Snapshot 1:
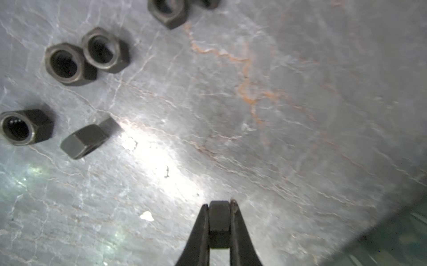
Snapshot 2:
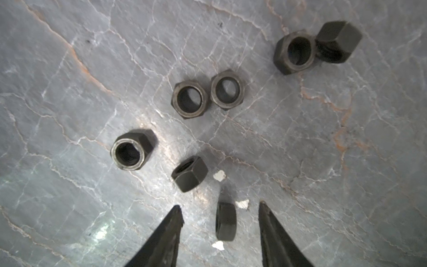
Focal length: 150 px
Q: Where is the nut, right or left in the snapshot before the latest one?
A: Left.
